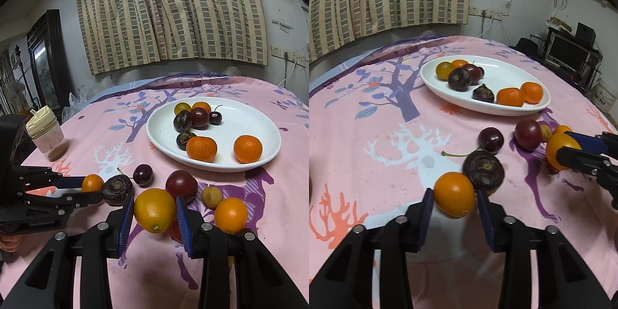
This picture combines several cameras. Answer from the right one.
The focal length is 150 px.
(1) How far away does the small orange fruit at 454,194 sit from the point where this was shot?
Solution: About 10.7 cm.
(2) How far away does the dark red plum at 528,134 sit from the point where this was shot?
Solution: About 16.2 cm.
(3) How far away does point 339,146 sit from the point where this was shot?
Solution: About 14.8 cm.
(4) How far away does the dark wrinkled fruit at 483,170 sit from the point where this was shot?
Solution: About 13.4 cm.
(5) How far away does the cherry at 491,139 sit from the point where this was shot?
Solution: About 15.4 cm.
